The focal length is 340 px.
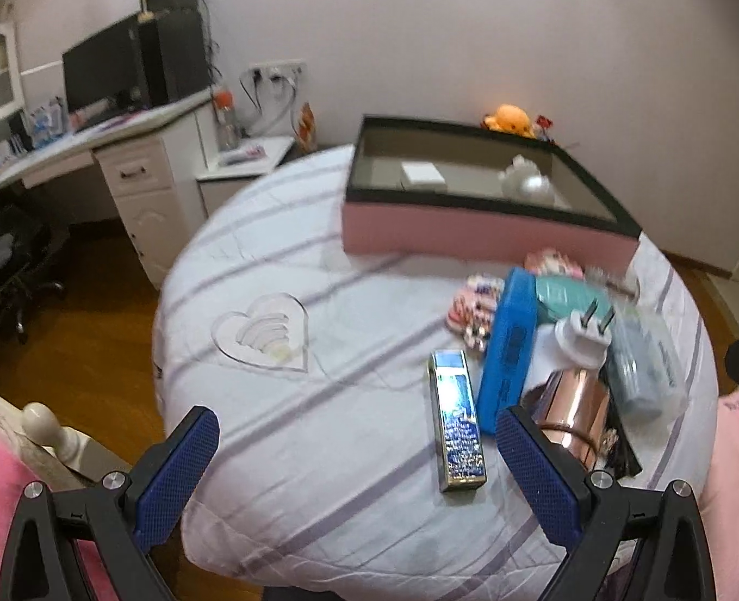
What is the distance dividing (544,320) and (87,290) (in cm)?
184.8

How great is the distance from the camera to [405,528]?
12.8 centimetres

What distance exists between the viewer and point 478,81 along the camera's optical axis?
113.0 cm

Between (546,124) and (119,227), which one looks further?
(119,227)

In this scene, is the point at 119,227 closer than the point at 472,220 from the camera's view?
No

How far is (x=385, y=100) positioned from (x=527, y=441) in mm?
1425

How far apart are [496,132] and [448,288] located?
29.9 centimetres

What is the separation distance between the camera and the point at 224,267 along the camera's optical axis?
25.3 cm

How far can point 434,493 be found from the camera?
0.141m

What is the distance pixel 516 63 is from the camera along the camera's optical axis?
3.436ft

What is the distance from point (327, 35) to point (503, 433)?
1.439 m

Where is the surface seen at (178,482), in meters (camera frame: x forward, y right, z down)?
(0.070, -0.052, 0.049)

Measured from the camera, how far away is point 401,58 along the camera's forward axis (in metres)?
1.084

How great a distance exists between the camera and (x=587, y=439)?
0.122m

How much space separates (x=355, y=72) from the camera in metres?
1.128

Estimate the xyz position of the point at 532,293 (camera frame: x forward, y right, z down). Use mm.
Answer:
(188, 99, -5)
